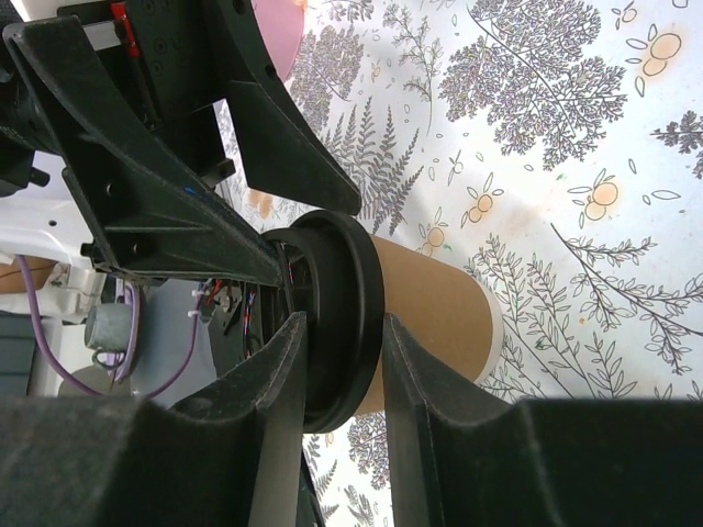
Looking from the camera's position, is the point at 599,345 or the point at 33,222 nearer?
the point at 599,345

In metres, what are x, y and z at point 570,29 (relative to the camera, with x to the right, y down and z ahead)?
(0.104, -0.113, 0.202)

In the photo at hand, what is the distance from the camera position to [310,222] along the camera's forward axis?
0.17m

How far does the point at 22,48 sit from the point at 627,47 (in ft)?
0.74

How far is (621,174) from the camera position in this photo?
0.571 ft

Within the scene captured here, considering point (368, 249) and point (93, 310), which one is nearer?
point (368, 249)

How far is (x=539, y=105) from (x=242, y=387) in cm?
19.8

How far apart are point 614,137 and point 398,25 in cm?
20.2

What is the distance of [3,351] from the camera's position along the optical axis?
2.26 m

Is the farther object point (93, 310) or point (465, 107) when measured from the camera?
point (93, 310)

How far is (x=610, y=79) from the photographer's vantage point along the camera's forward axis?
184 mm

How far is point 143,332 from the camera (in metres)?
0.86

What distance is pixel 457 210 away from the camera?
243mm

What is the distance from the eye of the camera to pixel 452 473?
54mm

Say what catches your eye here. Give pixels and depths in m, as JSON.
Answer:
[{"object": "cup wall", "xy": [434, 318], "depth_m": 0.170}]

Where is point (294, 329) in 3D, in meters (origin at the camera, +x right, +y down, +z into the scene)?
(-0.016, 0.018, 0.124)

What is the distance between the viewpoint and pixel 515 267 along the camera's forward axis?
20.7 centimetres

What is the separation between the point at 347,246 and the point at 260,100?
100 millimetres
